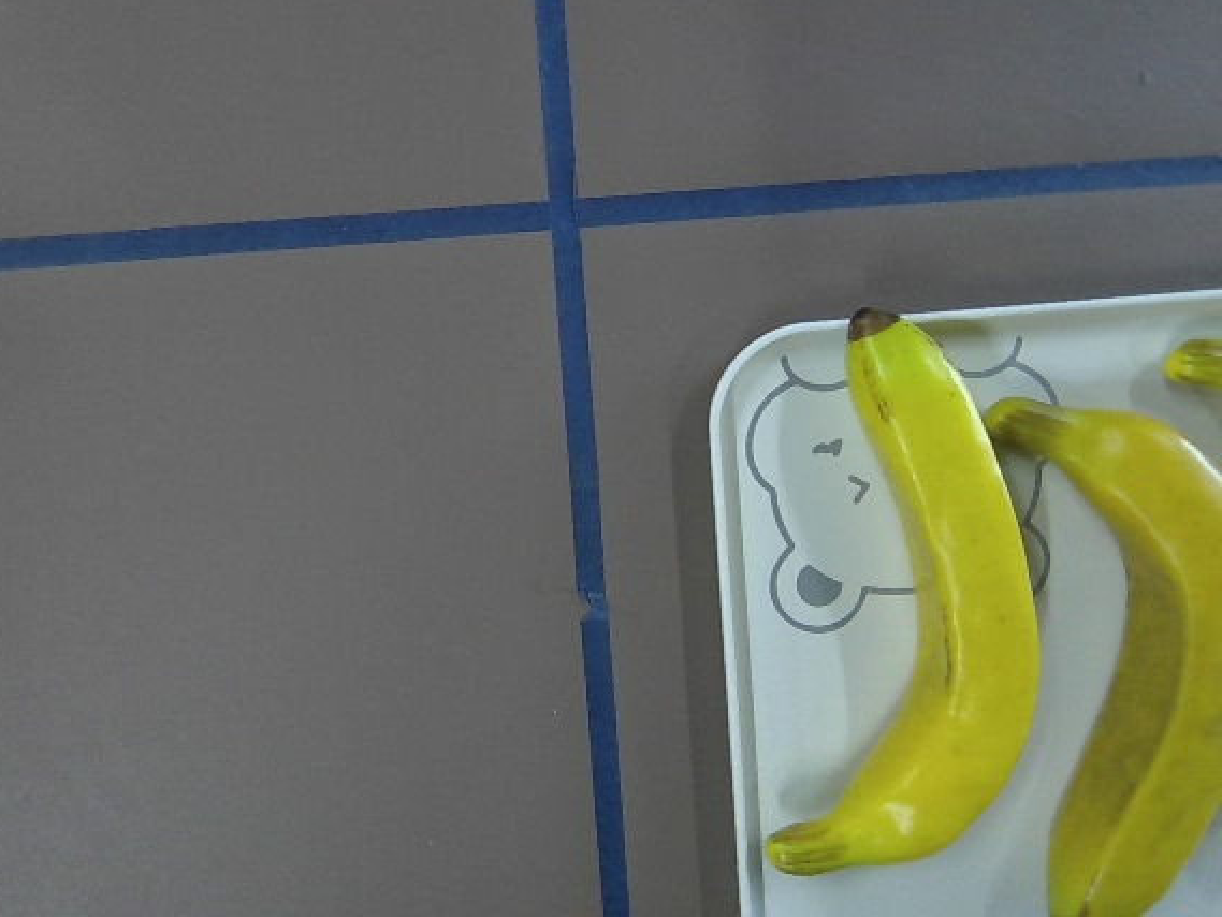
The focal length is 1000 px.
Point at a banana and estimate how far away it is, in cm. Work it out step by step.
Position in the image: (937, 765)
Edge pixels: (887, 862), (963, 383)
Size in pixels = √((963 - 887)² + (862 - 383)²) = 485 px
Physical size ≈ 16.3 cm
Depth = focal length × physical size / size in pixels = 1000 × 16.3 / 485 = 33.6 cm
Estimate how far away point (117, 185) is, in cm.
32.7
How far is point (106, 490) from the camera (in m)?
0.34
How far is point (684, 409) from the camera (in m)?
0.35
